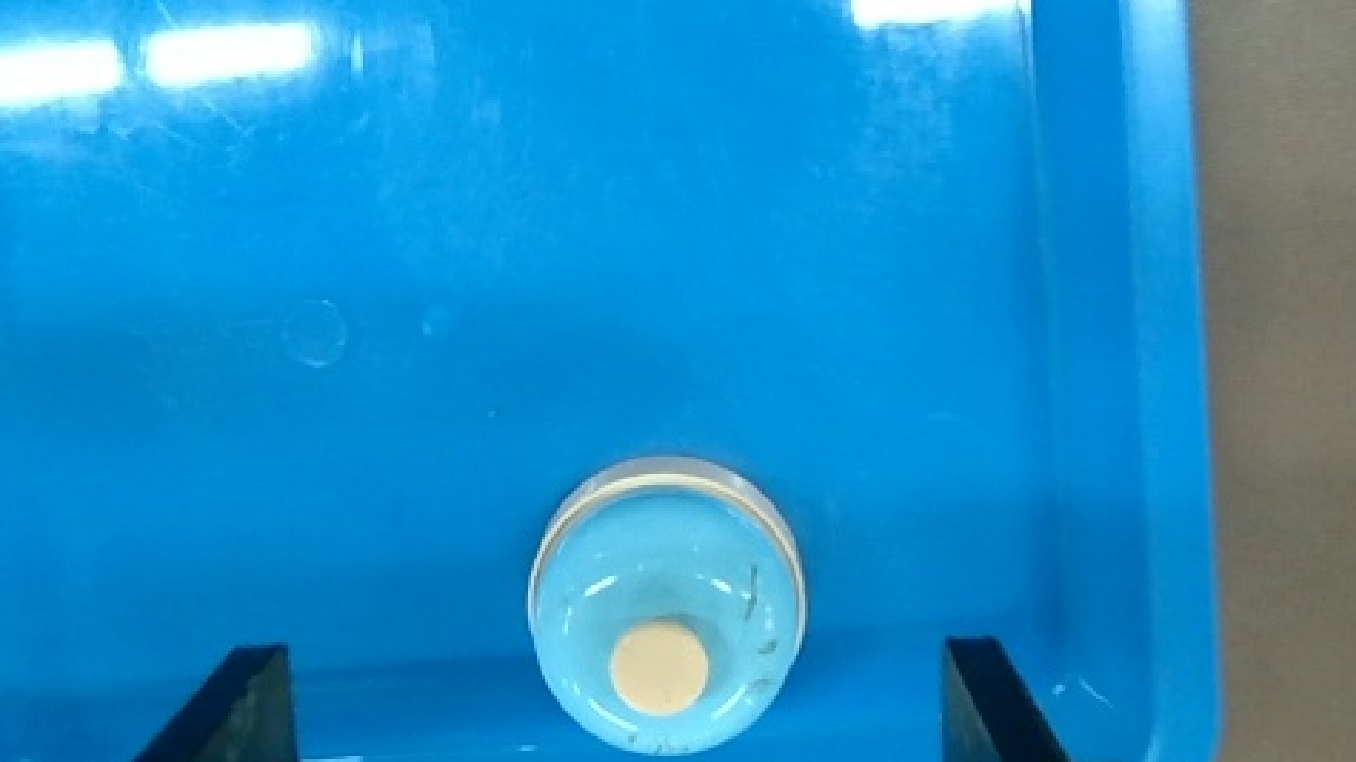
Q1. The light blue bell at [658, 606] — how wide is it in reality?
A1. 61 mm

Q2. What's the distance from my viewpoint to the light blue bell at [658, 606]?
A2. 226 mm

